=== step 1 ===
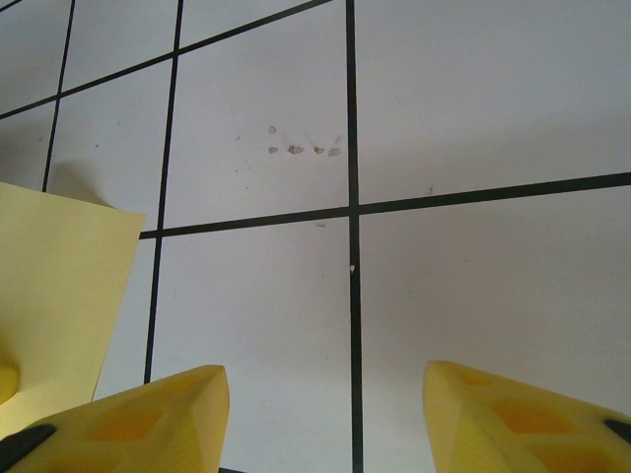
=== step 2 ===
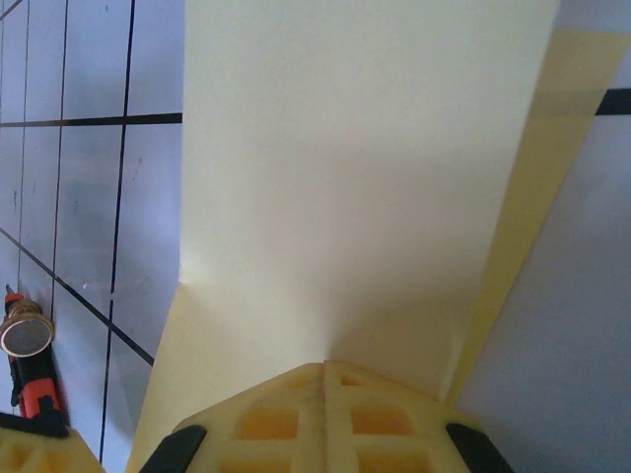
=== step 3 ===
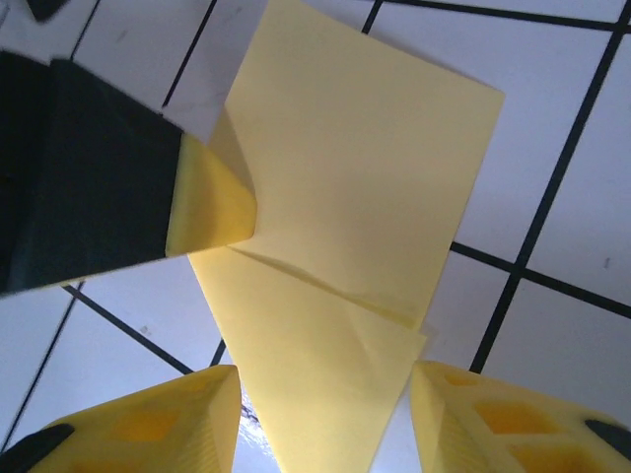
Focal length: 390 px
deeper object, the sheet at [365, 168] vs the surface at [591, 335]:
The sheet at [365, 168].
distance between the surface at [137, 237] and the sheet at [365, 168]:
10.1 cm.
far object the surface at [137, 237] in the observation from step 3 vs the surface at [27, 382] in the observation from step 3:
The surface at [27, 382] in the observation from step 3.
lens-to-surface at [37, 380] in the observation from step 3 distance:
21.7 cm.
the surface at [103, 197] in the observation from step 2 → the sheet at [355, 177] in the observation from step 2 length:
16.1 cm.
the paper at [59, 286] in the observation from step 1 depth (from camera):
20.7 cm.
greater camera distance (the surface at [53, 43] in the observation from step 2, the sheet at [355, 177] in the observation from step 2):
The surface at [53, 43] in the observation from step 2.
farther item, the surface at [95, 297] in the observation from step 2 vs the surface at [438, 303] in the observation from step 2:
The surface at [95, 297] in the observation from step 2.
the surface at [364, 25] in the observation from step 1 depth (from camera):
16.3 cm.
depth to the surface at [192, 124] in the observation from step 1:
19.4 cm.
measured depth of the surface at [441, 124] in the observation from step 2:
7.7 cm.
